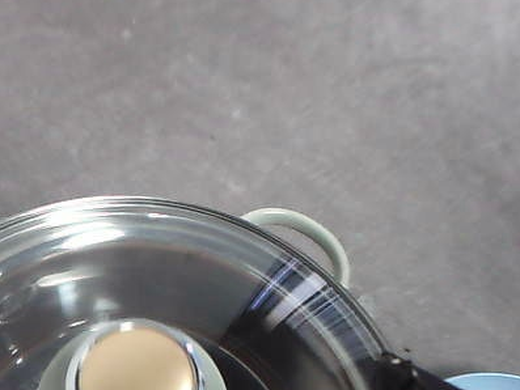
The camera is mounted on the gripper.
> Would the NumPy slice img[:, :img.shape[1] // 2] include the lid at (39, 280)?
Yes.
> Suppose a toy car drives from the lid straight to the photo's right side. Does it have to cross the middle of the photo?
Yes.
